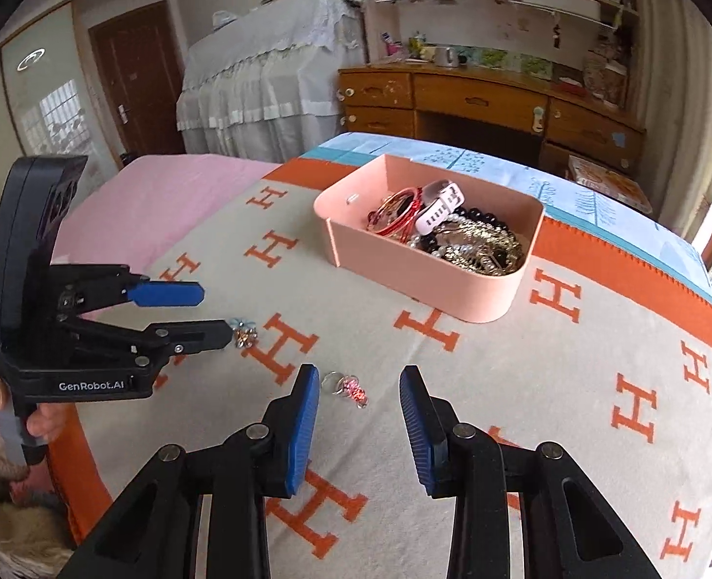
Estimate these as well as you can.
Is the spot at pixel x=323, y=161 further back in the scene than the spot at pixel x=396, y=122?
(a) No
(b) Yes
-> a
Which is closer: the spot at pixel x=500, y=326, the spot at pixel x=310, y=112?
(a) the spot at pixel x=500, y=326
(b) the spot at pixel x=310, y=112
-> a
How far off is the spot at pixel x=380, y=490 from whoever took this picture?
(a) 209mm
(b) 134mm
-> b
